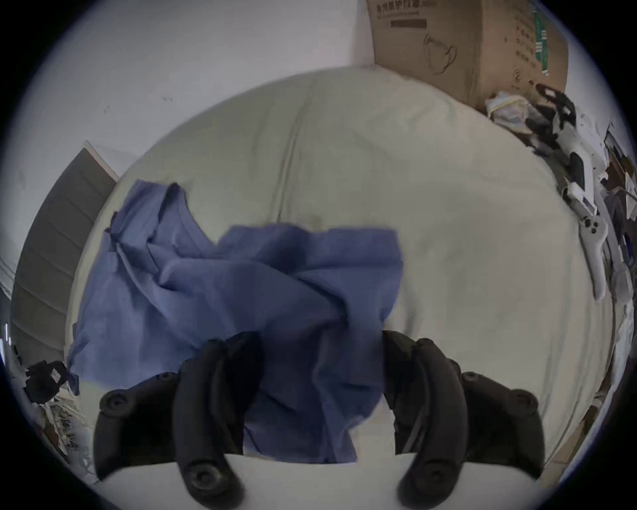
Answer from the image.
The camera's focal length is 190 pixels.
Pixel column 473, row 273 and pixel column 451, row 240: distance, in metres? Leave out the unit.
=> 0.030
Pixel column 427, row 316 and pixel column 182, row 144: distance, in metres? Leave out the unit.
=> 0.607
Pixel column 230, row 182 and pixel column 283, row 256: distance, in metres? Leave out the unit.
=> 0.131
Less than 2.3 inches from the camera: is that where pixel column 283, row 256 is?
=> No
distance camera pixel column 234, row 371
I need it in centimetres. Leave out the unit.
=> 7.1
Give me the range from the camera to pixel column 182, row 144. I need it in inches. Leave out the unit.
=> 14.3
